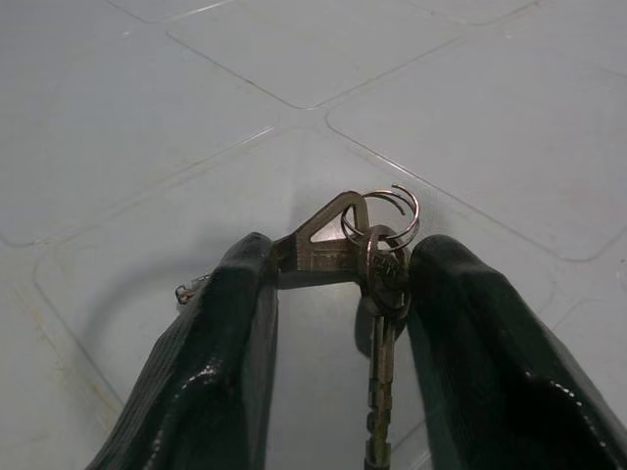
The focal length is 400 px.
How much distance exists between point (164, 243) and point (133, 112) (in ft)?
0.215

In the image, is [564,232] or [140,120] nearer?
[564,232]

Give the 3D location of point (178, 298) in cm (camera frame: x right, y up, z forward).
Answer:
(-3.4, -1.7, 10.2)

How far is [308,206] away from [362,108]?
5.3cm

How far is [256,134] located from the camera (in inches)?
5.63

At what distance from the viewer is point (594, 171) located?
13.3 centimetres

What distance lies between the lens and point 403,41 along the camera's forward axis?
18.4 cm

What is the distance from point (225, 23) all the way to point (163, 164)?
10.1 cm

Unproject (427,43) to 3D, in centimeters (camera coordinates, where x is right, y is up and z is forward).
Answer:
(5.3, 8.5, 18.2)

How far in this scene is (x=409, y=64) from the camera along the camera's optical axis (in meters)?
0.171

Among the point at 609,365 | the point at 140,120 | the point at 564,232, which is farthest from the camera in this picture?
the point at 140,120

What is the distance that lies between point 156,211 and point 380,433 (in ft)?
0.291

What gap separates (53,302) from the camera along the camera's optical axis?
0.344 feet

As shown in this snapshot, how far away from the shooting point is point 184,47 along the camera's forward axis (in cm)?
18.3

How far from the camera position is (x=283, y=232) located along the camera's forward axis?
0.117 m

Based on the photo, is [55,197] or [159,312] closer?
[159,312]

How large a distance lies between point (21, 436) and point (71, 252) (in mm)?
48

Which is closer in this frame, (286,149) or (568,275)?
(568,275)

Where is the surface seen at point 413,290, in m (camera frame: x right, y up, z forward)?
(0.026, -0.015, 0.101)

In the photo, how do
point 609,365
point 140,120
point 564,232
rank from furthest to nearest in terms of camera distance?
point 140,120 > point 564,232 > point 609,365

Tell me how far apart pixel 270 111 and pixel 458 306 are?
0.106 metres

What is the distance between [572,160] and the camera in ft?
0.447

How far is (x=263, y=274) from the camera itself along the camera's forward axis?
8.4cm
